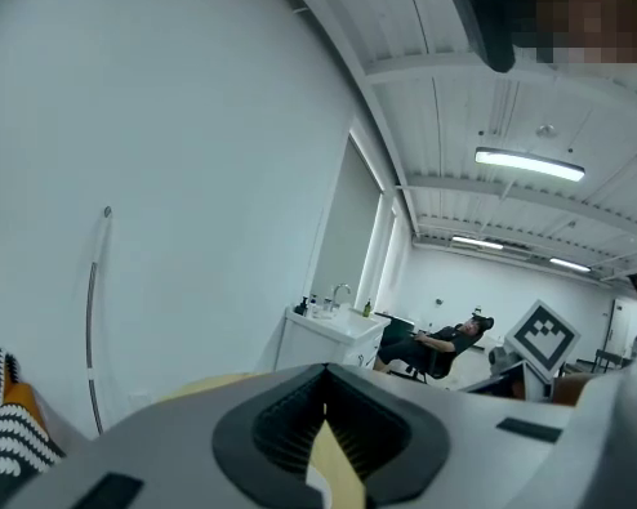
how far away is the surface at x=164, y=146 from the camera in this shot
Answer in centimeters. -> 54.2
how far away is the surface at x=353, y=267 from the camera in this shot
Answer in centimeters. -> 233.4
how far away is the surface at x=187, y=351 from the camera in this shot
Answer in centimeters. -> 69.9
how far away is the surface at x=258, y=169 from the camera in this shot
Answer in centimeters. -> 89.4
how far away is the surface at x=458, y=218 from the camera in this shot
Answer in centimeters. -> 351.4
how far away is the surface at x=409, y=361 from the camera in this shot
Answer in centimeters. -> 161.3
